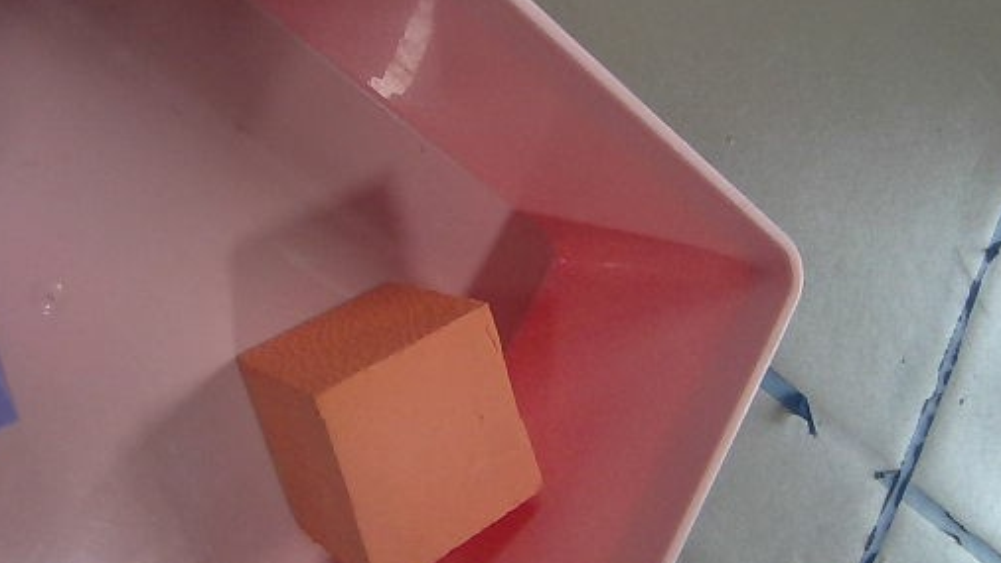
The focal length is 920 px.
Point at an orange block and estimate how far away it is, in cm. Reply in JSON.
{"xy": [382, 398], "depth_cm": 25.2}
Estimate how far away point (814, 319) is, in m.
0.427
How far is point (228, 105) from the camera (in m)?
0.292
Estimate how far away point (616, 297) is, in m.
0.316
